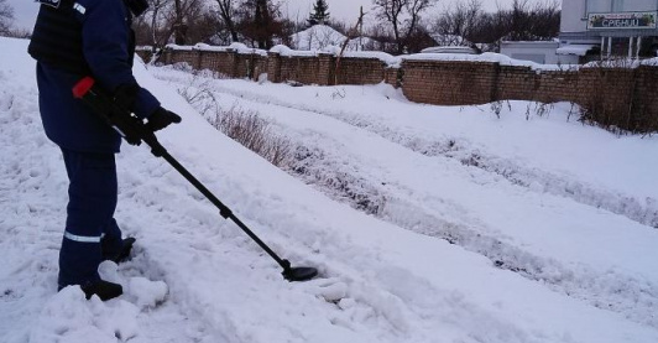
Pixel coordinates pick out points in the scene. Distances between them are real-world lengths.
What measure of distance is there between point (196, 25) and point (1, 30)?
21.9 meters

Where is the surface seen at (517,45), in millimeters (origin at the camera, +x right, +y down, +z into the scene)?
(13330, -8909, 39334)

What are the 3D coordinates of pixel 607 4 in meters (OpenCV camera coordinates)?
(17.59, -10.52, 35.04)

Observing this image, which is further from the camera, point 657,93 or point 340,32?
point 340,32

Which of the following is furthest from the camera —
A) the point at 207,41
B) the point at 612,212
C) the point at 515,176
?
the point at 207,41

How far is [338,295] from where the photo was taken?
3649mm

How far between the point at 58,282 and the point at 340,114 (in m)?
11.6

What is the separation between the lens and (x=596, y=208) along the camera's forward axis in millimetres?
7833

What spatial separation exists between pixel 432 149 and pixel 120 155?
22.7 feet

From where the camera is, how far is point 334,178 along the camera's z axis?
9530 millimetres

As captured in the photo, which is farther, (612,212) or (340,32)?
(340,32)

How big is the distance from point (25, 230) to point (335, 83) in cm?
1727

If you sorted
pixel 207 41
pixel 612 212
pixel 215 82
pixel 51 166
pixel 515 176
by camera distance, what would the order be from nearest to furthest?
pixel 51 166 < pixel 612 212 < pixel 515 176 < pixel 215 82 < pixel 207 41

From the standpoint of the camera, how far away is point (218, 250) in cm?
410

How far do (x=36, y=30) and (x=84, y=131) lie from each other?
2.06ft

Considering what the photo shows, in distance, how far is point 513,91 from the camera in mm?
14423

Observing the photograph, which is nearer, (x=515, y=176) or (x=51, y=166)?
(x=51, y=166)

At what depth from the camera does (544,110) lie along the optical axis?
12619 mm

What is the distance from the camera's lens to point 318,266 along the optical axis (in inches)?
159

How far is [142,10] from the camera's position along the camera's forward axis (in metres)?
3.68

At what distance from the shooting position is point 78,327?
2925mm

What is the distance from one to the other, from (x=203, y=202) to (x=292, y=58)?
18833 millimetres

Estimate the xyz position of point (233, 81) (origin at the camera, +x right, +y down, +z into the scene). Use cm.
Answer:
(-409, -385, 2392)
